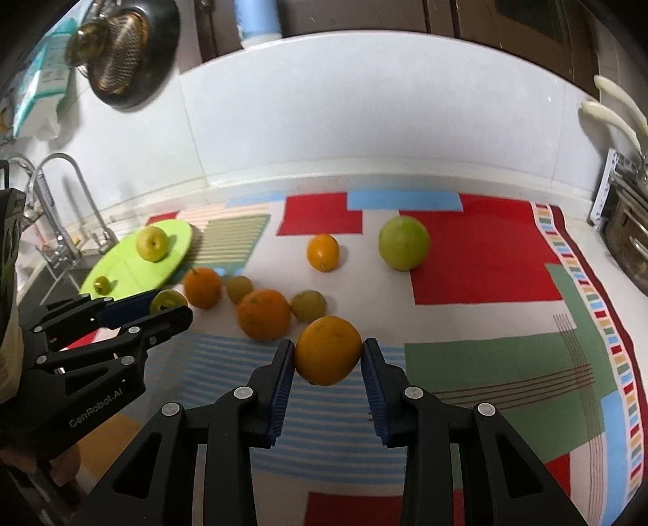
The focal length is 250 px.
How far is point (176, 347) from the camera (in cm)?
19.0
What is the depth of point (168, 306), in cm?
14.3
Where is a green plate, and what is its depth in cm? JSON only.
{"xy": [131, 276], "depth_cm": 27.2}
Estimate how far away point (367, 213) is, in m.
0.31
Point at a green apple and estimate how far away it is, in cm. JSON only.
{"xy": [152, 240], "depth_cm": 26.6}
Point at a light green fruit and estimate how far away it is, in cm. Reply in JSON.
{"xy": [403, 238], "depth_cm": 20.7}
